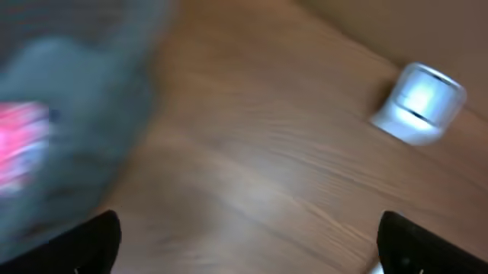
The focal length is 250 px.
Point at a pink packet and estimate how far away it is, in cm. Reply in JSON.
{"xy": [18, 144], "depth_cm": 32.1}
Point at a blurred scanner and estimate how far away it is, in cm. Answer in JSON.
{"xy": [419, 103], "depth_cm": 46.6}
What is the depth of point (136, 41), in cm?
46.3
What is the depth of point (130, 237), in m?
0.398
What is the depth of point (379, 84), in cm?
54.5
